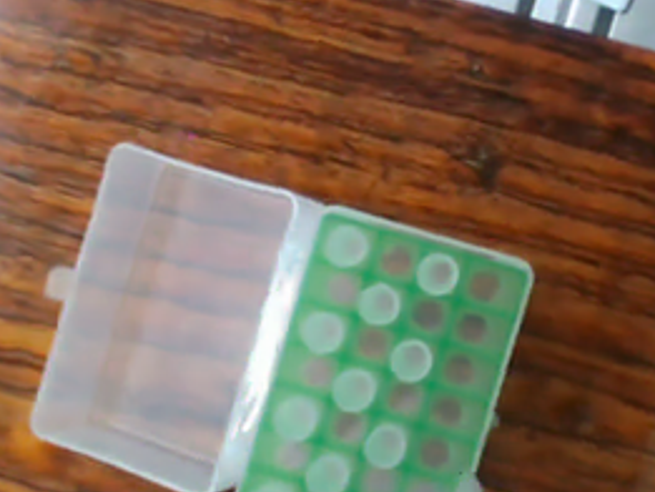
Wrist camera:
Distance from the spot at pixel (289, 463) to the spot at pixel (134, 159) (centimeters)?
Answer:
14.5
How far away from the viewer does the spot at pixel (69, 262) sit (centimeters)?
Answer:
60.2
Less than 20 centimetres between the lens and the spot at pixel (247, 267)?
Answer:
no
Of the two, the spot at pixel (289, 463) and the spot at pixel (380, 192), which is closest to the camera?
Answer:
spot at pixel (289, 463)
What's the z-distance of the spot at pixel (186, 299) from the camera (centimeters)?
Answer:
54.4
